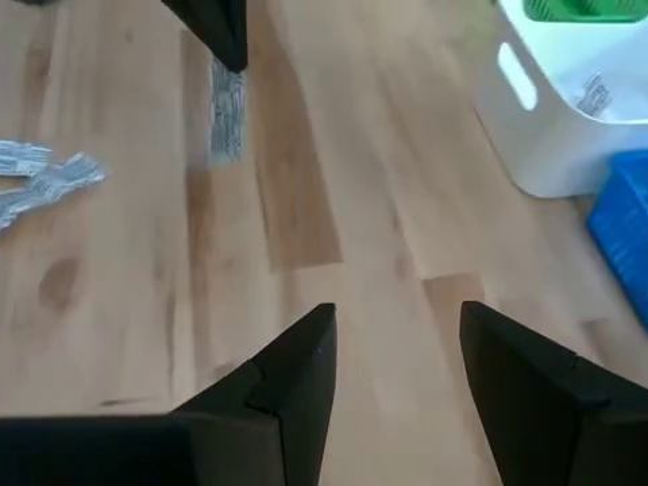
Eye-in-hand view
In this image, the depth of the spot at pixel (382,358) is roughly 23 cm.
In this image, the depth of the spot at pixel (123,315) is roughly 24 cm.
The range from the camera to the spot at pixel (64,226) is 26 cm.
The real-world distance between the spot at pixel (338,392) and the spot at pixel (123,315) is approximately 12 cm.
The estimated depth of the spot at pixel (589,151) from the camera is 26 cm.
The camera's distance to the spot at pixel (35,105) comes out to 31 cm.
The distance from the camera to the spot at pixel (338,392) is 22 cm.
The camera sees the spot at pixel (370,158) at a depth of 31 cm.
